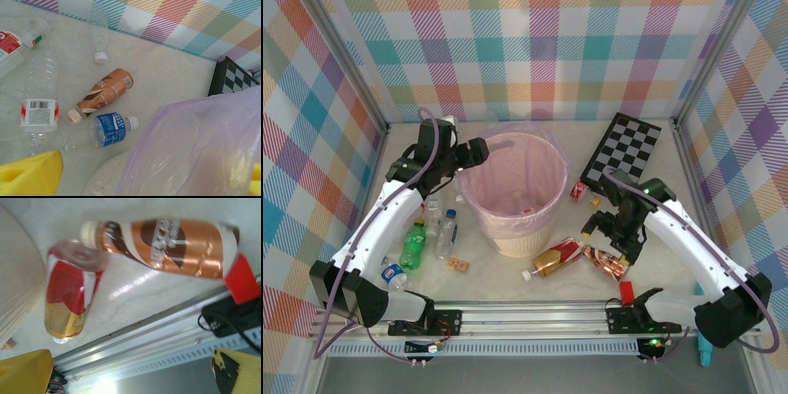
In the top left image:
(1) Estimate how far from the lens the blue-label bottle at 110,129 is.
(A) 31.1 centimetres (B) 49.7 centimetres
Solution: A
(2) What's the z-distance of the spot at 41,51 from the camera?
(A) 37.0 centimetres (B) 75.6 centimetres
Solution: A
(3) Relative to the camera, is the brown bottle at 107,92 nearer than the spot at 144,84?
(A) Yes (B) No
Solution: A
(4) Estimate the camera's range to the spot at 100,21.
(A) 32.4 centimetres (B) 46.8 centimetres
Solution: B
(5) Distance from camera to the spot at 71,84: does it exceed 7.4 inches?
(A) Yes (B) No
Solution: A
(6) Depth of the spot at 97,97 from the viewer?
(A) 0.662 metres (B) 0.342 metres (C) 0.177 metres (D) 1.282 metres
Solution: B
